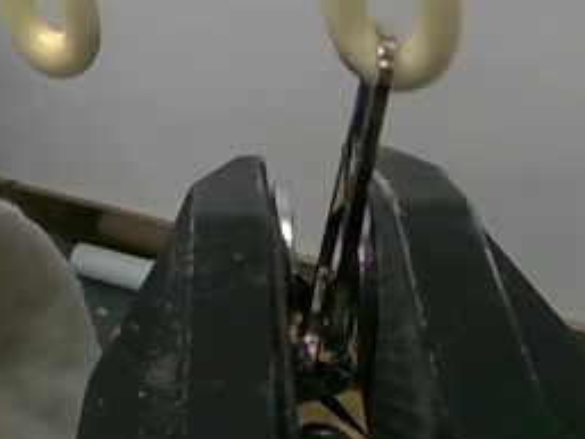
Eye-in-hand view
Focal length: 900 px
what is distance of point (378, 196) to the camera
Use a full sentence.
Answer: Looking through the camera, point (378, 196) is about 86 millimetres away.
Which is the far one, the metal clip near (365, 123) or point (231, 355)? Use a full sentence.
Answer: Comparing how far the metal clip near (365, 123) and point (231, 355) are from the camera, the farther is the metal clip near (365, 123).
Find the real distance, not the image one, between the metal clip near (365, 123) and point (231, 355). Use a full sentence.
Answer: The Euclidean distance from the metal clip near (365, 123) to point (231, 355) measures 31 millimetres.
